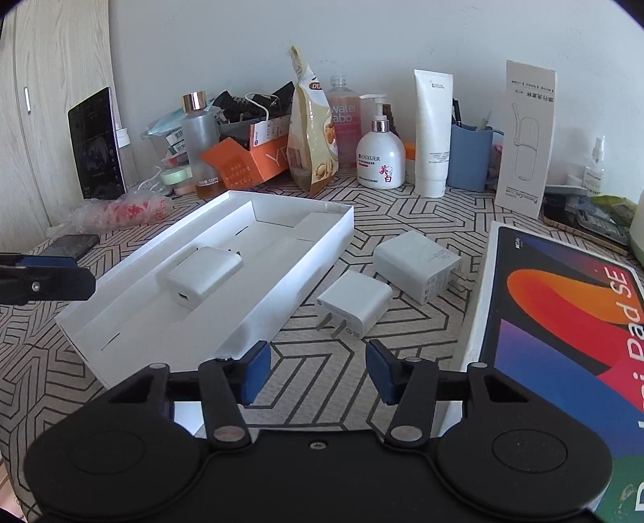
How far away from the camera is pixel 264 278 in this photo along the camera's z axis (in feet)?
0.726

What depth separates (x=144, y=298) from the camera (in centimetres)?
24.4

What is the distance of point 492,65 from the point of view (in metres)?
0.329

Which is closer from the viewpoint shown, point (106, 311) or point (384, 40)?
point (106, 311)

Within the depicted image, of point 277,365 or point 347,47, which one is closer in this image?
point 277,365

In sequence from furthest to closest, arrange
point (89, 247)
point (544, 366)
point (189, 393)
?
point (89, 247)
point (544, 366)
point (189, 393)

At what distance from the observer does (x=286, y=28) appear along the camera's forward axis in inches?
17.63

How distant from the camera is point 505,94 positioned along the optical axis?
0.919ft

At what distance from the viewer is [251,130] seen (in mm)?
383

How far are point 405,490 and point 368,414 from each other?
128 mm

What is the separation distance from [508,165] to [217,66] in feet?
2.165

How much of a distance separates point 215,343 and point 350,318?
9.1cm

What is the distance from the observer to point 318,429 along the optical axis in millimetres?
157

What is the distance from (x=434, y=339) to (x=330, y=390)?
0.084m

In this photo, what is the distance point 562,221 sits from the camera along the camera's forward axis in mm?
313

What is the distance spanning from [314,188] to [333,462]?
1.310 feet

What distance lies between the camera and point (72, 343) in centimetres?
16.9

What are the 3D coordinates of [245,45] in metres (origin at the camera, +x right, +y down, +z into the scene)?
(-0.159, -0.524, 0.503)

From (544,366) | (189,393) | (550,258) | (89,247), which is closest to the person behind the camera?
(189,393)

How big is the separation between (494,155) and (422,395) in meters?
0.449

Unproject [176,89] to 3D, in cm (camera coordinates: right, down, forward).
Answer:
(-39.6, -53.5, 64.9)

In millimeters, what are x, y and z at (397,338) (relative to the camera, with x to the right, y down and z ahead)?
(57, 42, 207)

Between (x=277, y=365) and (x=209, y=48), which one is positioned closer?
(x=277, y=365)
